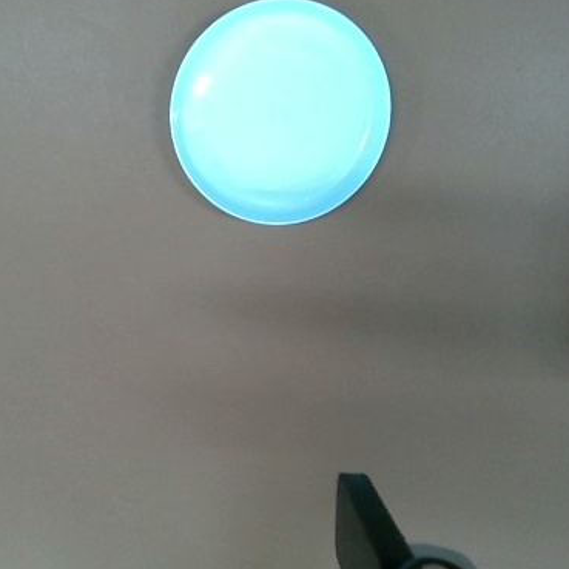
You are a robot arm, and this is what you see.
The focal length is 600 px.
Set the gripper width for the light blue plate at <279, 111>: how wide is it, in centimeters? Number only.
18.6
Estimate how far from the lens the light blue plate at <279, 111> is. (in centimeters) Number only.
51.7
